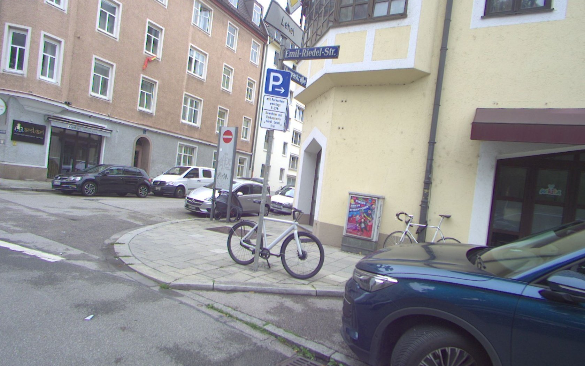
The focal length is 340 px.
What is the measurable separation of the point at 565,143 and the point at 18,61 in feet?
66.9

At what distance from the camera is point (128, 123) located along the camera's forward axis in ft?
67.7

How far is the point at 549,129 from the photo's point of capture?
5908 millimetres

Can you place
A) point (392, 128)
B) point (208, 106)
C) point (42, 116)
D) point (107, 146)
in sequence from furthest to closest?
point (208, 106) → point (107, 146) → point (42, 116) → point (392, 128)

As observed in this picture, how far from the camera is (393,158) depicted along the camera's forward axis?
7875mm

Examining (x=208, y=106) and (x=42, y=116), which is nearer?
(x=42, y=116)

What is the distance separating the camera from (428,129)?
7.57 metres

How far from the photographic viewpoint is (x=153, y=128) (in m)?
22.3

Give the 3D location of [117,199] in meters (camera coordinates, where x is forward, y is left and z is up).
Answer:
(13.94, 7.18, -0.67)

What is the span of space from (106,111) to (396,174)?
17816mm

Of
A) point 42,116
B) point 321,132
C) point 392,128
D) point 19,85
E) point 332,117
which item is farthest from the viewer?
point 42,116

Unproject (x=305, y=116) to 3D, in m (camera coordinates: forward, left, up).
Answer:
(10.95, -0.40, 2.02)

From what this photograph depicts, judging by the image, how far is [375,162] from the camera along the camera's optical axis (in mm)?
8088

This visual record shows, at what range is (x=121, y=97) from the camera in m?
20.2

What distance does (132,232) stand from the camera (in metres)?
8.06

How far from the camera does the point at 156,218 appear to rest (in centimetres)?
1079

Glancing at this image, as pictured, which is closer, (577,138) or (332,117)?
(577,138)

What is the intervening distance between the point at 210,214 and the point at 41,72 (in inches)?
457

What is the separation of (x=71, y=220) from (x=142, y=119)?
1448 centimetres

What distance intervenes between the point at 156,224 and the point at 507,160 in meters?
8.56

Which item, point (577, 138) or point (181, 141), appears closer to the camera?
point (577, 138)

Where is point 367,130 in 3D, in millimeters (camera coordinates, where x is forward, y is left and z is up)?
(8217, -1783, 1194)

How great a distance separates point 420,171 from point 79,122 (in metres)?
18.1
